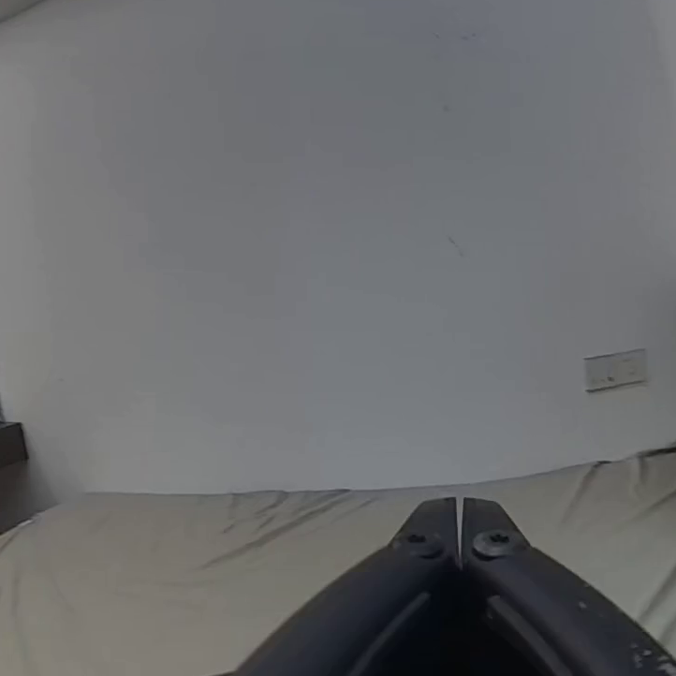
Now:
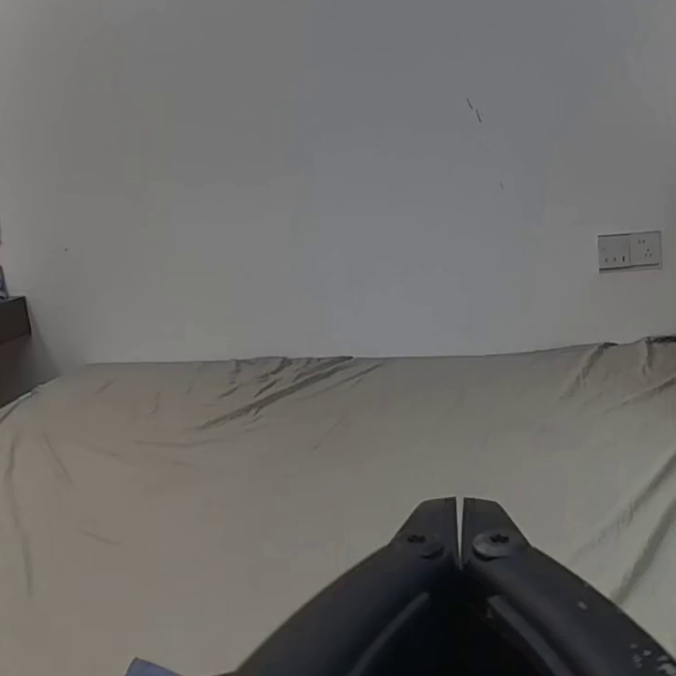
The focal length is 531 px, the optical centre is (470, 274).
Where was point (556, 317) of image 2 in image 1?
[548, 441]
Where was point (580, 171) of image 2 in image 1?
[561, 297]
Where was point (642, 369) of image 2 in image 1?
[635, 488]
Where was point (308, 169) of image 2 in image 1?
[297, 307]
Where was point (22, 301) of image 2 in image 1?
[18, 428]
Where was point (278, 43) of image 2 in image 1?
[263, 183]
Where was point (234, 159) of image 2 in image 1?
[224, 298]
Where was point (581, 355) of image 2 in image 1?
[575, 476]
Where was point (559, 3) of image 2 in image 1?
[531, 132]
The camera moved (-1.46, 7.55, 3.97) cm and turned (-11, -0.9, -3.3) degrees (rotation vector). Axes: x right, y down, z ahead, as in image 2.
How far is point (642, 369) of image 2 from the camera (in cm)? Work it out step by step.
Match in image 1: (635, 488)
Lens distortion: too large to triangulate
Depth by eye ≈ 120.4 cm
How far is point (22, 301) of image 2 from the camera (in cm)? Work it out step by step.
Match in image 1: (18, 428)
Lens distortion: too large to triangulate
Depth by eye ≈ 144.2 cm
